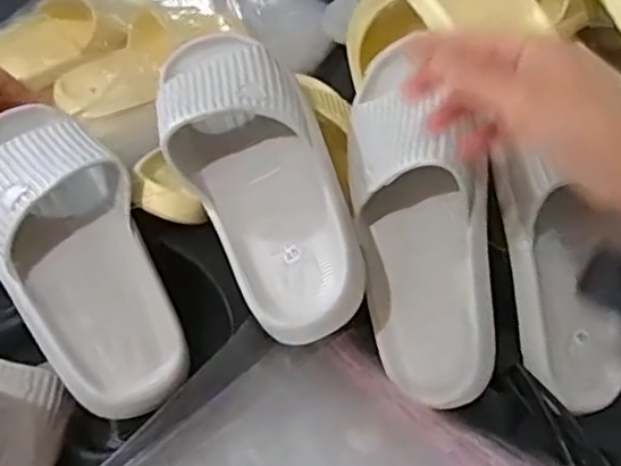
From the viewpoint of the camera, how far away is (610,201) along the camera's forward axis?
31.7 cm

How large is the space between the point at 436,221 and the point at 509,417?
15.5 cm

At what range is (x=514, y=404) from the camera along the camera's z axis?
0.52m

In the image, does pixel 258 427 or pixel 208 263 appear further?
pixel 208 263

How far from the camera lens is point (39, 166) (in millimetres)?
538

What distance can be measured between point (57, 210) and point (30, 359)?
0.12 meters

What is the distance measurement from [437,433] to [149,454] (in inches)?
7.73

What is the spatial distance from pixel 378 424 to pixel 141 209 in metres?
0.24

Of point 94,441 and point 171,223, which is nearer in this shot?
point 94,441

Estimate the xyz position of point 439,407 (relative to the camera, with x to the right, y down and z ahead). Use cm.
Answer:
(9.3, 12.5, 50.7)

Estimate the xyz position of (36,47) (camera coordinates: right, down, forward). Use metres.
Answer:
(-0.309, -0.210, 0.804)

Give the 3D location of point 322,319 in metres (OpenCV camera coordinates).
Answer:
(0.009, 0.059, 0.484)

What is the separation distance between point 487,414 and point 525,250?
124mm

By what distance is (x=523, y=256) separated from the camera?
0.53m

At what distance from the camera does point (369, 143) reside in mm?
534

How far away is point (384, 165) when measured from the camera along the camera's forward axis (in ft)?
1.66

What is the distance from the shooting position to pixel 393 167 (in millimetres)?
497

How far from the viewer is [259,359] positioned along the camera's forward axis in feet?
1.71

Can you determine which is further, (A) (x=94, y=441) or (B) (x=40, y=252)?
(B) (x=40, y=252)

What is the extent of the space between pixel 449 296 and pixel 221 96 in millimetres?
224

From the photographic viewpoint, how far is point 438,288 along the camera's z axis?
0.52 meters
